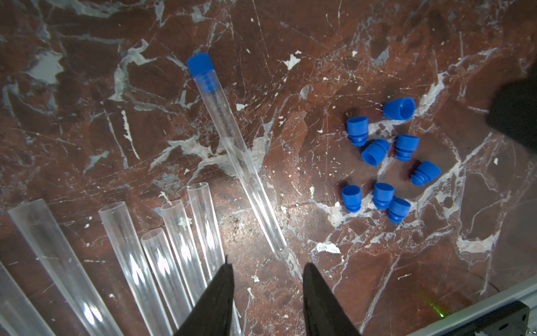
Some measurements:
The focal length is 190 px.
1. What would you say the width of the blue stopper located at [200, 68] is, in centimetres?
around 1.4cm
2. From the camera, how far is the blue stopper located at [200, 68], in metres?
around 0.118m
